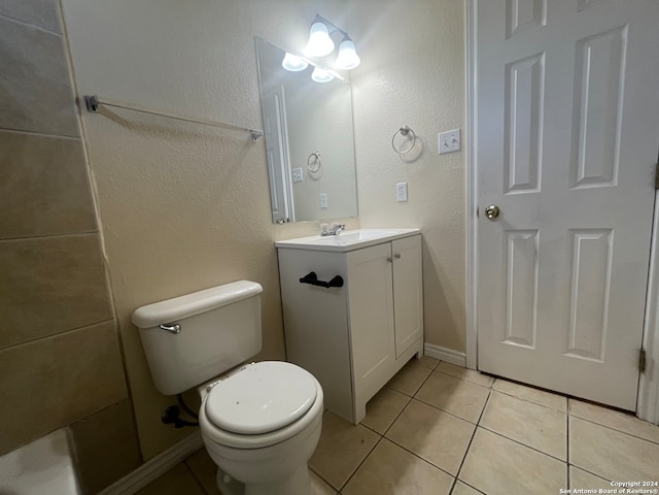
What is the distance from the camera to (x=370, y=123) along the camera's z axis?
1694mm

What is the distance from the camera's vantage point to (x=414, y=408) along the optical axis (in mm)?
1263

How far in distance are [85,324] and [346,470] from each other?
1.03 meters

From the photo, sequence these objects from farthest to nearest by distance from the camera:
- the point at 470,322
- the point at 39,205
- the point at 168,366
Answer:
the point at 470,322 > the point at 168,366 > the point at 39,205

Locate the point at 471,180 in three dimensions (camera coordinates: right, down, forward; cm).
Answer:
(72, -34, 136)

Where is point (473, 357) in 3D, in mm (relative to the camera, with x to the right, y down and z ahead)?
(804, 614, 1494)

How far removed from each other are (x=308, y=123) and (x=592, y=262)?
60.3 inches

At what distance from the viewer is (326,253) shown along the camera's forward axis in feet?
3.65

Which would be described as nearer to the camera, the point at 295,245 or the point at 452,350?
the point at 295,245

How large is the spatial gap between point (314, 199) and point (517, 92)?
3.60 ft

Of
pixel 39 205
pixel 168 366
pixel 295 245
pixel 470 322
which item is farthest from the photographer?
pixel 470 322

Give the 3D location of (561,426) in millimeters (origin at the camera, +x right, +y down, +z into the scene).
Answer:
(956, 736, 1100)

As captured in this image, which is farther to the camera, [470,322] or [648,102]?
[470,322]

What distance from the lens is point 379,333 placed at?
1258mm

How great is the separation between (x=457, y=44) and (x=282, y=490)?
1.96 m

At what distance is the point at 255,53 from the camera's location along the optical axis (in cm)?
127

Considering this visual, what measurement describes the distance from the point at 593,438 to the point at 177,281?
172cm

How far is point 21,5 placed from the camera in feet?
2.36

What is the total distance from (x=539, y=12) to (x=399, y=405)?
1.82m

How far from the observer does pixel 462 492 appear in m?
0.88

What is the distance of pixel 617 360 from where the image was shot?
3.70 feet

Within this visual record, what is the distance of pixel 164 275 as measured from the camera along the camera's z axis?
1011 mm
